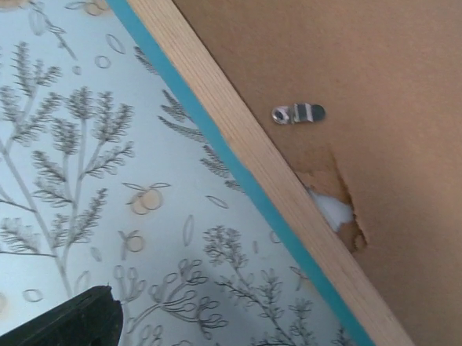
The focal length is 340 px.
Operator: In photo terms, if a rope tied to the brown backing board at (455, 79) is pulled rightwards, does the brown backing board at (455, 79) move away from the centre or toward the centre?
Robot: away from the centre
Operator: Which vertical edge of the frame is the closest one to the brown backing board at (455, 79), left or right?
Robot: right
